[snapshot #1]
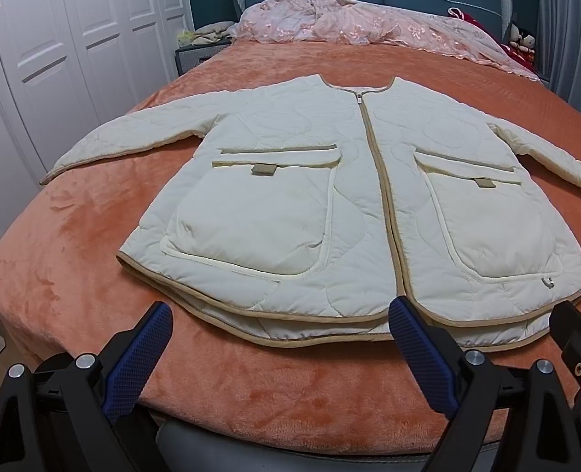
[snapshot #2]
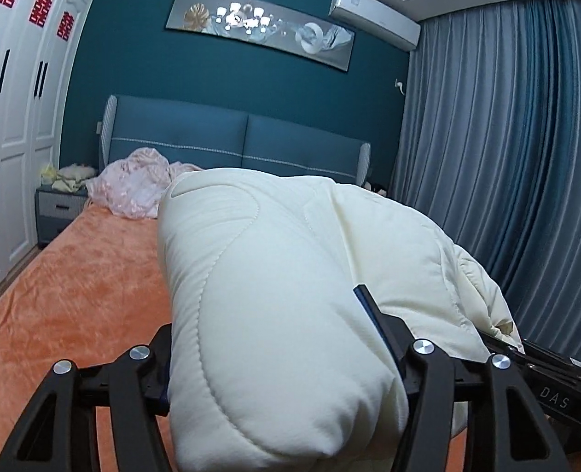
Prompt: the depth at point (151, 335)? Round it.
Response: 59 cm, roughly.

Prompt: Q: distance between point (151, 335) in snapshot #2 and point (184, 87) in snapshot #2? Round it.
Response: Approximately 172 cm.

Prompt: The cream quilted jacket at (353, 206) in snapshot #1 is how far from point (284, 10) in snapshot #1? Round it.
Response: approx 142 cm

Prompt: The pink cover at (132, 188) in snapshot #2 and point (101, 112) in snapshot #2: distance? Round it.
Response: ~84 cm

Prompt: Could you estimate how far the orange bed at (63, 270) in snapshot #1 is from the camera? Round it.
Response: Close to 25 cm.

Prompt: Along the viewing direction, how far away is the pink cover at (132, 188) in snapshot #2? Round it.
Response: Around 128 cm.

